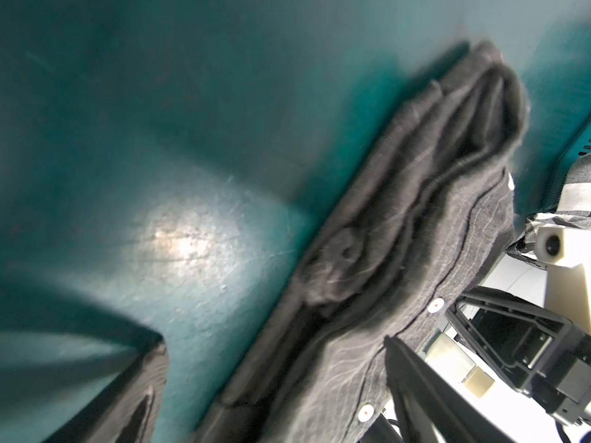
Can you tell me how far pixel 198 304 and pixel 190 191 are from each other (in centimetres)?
4.4

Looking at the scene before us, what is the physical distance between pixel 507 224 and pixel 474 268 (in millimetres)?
35

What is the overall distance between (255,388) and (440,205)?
0.13 metres

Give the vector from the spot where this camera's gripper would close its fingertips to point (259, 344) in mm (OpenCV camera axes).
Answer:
(-10, 10, 32)

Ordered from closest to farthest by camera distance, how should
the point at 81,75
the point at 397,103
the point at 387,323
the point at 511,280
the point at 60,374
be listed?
the point at 81,75, the point at 60,374, the point at 397,103, the point at 387,323, the point at 511,280

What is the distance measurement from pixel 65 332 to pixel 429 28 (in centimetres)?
14.9

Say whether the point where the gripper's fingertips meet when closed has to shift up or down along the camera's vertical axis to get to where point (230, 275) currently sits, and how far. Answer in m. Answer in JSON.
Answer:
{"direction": "up", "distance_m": 0.029}

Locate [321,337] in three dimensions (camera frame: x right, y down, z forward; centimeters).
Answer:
(1.2, 5.3, 12.5)

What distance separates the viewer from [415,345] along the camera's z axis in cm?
16.5

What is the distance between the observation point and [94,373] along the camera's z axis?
0.249 ft

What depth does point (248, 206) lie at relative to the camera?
0.08m

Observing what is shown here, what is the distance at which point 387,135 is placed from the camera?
4.18 inches

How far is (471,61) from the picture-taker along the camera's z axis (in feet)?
0.36

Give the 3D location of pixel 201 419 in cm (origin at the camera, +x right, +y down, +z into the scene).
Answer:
(-5.2, 10.0, 13.3)

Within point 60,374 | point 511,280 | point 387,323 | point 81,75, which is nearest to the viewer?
point 81,75

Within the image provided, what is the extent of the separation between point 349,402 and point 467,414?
10.6 centimetres

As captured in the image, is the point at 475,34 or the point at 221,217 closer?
the point at 221,217

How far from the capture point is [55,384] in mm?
70

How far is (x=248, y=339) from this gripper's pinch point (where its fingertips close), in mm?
33

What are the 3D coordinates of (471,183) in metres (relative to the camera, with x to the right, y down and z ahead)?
(0.080, -0.017, 0.121)

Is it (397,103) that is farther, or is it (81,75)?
(397,103)

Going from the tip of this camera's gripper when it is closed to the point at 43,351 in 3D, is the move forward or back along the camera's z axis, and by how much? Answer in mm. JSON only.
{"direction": "back", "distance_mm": 32}

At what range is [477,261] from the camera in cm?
16.3

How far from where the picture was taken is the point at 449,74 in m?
0.11

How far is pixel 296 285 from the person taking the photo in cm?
12.0

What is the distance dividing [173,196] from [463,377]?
674 millimetres

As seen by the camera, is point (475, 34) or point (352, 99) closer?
point (352, 99)
